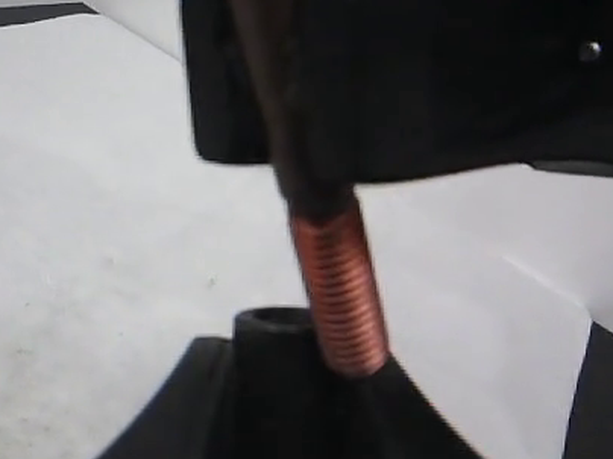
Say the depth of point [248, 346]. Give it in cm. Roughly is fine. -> 11 centimeters.
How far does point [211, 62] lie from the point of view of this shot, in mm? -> 87 millimeters.
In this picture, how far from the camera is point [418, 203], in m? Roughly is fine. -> 0.74 meters.
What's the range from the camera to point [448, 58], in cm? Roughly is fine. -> 8 centimeters.
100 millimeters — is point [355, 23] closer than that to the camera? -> Yes.
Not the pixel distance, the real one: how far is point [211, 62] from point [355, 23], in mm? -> 20 millimeters.
